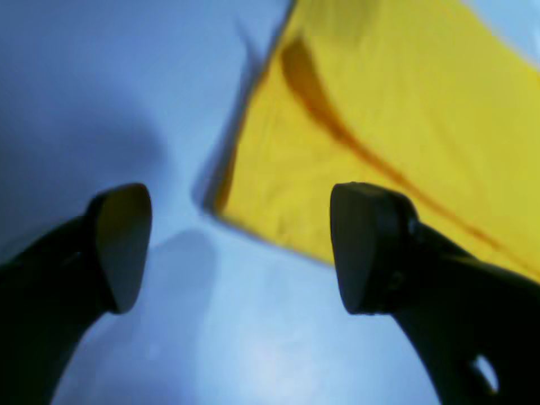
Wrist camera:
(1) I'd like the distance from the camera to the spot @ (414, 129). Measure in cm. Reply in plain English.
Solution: By my estimate, the spot @ (414, 129) is 26.9 centimetres from the camera.
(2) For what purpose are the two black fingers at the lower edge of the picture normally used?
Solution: Gripping and holding objects.
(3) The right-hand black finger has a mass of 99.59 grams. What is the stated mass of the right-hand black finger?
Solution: The stated mass of the right-hand black finger is 99.59 grams.
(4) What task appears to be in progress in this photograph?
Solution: A piece of yellow fabric appears to be about to be grasped or manipulated.
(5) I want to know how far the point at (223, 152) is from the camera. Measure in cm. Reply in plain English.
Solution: From the lens, the point at (223, 152) is about 18.3 centimetres away.
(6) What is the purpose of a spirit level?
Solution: A spirit level is used to check whether a surface is horizontal or vertical.
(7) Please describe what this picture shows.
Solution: The picture shows two dark gripper fingers positioned above a pale surface on which a piece of yellow fabric with a fold lies.
